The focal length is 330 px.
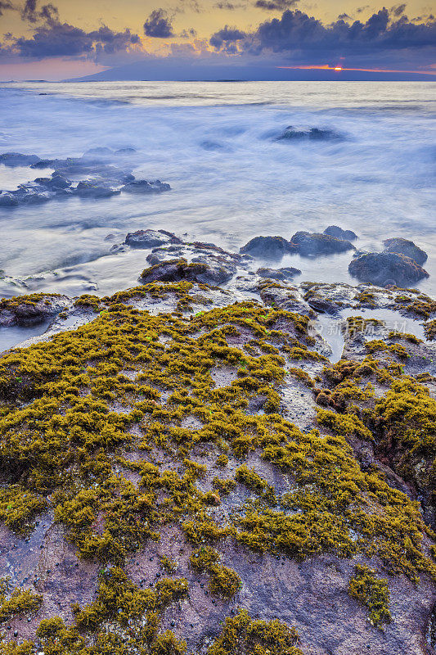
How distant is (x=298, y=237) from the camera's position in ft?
61.2

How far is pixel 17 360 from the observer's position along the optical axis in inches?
269

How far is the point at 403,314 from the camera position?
10.9 meters

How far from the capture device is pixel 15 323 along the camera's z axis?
10.3 metres

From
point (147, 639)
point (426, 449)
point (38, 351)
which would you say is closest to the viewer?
point (147, 639)

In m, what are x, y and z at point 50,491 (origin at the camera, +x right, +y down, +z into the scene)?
(-2.48, 2.43, 4.86)

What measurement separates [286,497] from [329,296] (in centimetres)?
874

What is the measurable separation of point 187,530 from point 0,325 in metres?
8.89

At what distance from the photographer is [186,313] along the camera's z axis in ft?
33.4

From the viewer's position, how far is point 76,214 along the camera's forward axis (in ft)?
77.5

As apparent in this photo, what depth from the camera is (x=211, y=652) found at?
11.7ft

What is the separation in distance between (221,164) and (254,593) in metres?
41.0

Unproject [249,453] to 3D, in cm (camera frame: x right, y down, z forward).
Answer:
(55, 218, 566)

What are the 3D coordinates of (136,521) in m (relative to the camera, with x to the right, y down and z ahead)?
(-1.12, 2.66, 4.51)

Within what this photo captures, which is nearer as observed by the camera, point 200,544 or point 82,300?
point 200,544

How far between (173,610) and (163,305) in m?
7.96

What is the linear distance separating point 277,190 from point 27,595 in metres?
31.3

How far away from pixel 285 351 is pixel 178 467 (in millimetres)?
4369

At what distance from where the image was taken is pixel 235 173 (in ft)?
115

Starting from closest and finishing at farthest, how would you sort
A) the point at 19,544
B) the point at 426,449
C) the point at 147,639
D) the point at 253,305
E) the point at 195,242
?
the point at 147,639
the point at 19,544
the point at 426,449
the point at 253,305
the point at 195,242

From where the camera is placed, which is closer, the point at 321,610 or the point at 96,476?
the point at 321,610

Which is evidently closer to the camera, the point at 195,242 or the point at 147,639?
the point at 147,639

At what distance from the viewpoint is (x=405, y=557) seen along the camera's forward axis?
4441 millimetres
